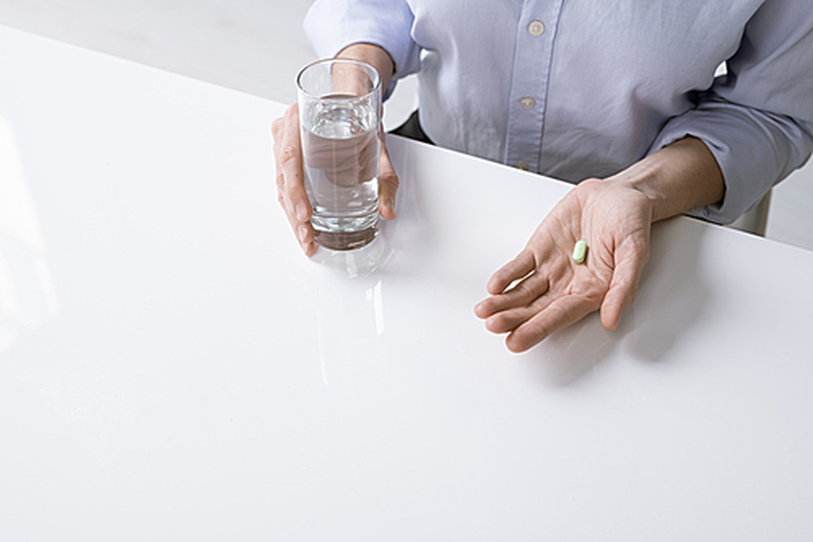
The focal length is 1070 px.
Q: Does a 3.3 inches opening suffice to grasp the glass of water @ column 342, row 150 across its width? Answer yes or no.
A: Yes
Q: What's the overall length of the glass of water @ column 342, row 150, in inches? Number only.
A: 5.7
